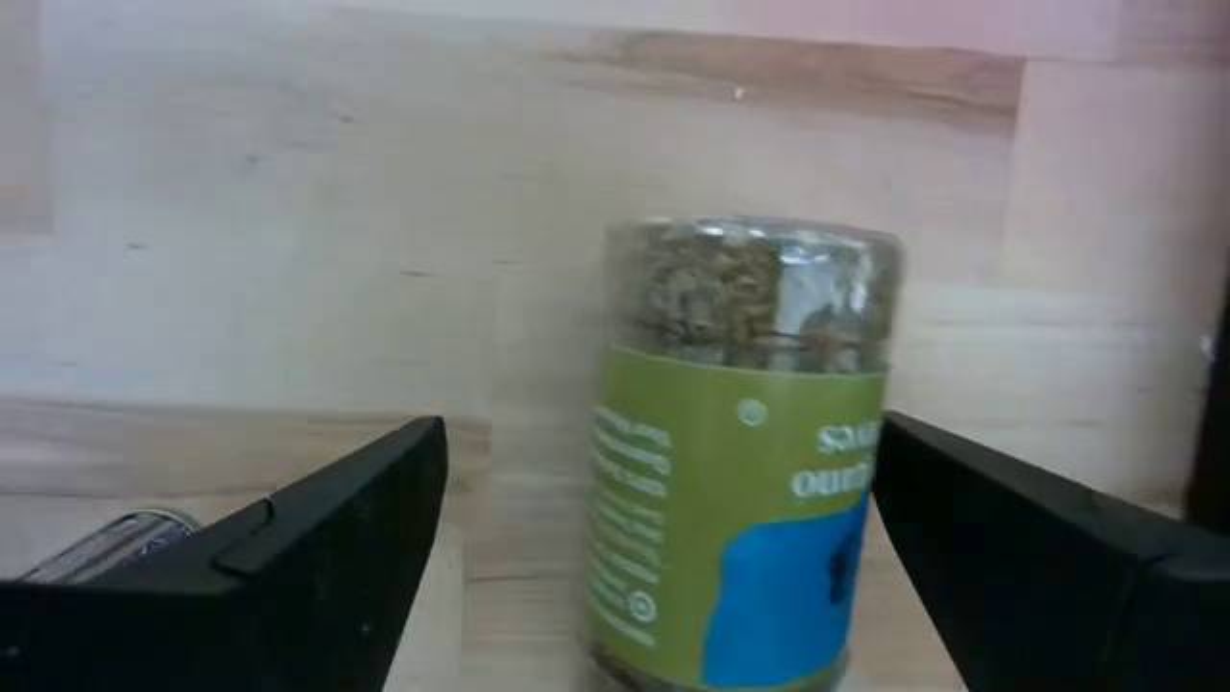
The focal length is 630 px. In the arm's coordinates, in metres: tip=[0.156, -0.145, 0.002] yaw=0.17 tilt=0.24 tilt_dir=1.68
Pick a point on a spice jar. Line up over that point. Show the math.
Spice jar: at (748, 452)
Where the gripper would land: (672, 447)
Offset right in the image: about 0.007 m
Offset up in the image: about 0.007 m
Image right, in the arm's axes = (cos(yaw), sin(yaw)) = (cos(0.17), sin(0.17)) = (0.986, 0.169)
Image up, in the arm's axes = (-sin(yaw), cos(yaw)) = (-0.169, 0.986)
Move = offset right * image right + offset up * image up = 0.007 * (0.986, 0.169) + 0.007 * (-0.169, 0.986) = (0.006, 0.008) m
Target = tip + move = (0.156, -0.145) + (0.006, 0.008) = (0.162, -0.137) m
Length of the move = sqrt(0.006^2 + 0.008^2) = 0.010 m
Lined up before the move (within 0.02 m)? 0.010 < 0.02, so yes
